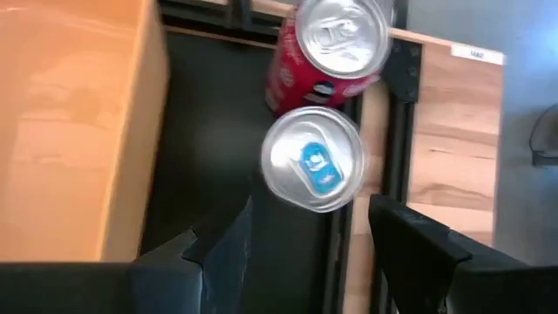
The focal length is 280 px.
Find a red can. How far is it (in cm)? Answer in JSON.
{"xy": [332, 51], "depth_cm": 15.6}
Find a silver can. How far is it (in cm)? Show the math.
Position in the image: (312, 161)
Opposite edges: (262, 145), (364, 170)
Apparent size = sqrt((364 - 262)**2 + (170 - 145)**2) = 105 px
True size ~ 5.5 cm
Depth = focal length * true size / apparent size = 280 * 5.5 / 105 = 14.7 cm
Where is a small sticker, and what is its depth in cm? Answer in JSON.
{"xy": [466, 51], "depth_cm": 31.3}
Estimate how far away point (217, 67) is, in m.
0.26
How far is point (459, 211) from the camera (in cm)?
30.1
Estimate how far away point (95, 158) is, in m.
0.23
